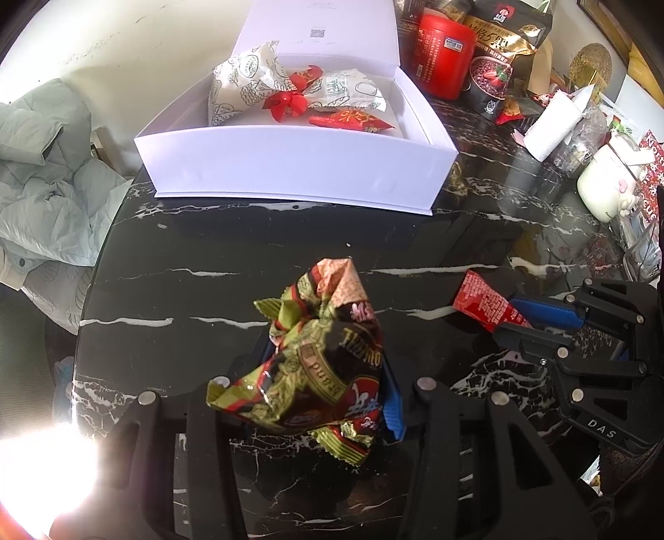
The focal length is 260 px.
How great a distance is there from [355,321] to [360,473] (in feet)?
0.28

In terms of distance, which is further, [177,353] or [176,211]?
[176,211]

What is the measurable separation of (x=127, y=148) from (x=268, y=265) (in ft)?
2.60

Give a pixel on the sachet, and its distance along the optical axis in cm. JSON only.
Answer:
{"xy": [486, 303], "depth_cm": 13.6}

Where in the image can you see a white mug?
[602,183]

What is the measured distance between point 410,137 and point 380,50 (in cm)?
16.4

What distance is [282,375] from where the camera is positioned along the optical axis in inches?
2.47

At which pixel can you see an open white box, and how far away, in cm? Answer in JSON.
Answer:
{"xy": [291, 166], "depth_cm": 15.4}

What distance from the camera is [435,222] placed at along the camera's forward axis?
0.18 metres

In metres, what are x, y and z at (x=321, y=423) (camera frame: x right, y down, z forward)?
(-0.001, 0.050, 0.070)

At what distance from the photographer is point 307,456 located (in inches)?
3.88

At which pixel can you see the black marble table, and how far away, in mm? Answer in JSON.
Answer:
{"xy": [208, 249], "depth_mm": 155}

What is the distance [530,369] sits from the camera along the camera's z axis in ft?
0.40

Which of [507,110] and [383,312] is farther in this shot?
[507,110]

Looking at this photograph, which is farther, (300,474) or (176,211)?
(176,211)

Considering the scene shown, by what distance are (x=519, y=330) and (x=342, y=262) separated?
11.3cm

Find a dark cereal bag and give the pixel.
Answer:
[498, 62]

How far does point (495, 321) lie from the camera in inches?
5.23

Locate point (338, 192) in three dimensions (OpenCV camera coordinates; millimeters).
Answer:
(10, -51, 172)

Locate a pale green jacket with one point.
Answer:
[50, 175]

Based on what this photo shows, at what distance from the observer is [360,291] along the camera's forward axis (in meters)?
0.09

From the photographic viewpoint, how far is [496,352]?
0.425 ft

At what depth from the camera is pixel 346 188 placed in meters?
0.17
